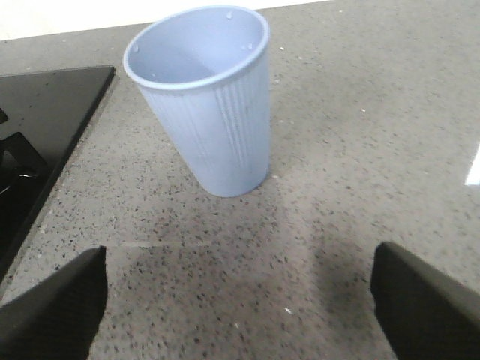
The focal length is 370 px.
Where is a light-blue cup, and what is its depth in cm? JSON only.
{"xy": [197, 64], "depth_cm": 25.1}
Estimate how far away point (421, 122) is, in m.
0.282
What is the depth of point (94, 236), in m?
0.262
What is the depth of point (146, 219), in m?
0.265
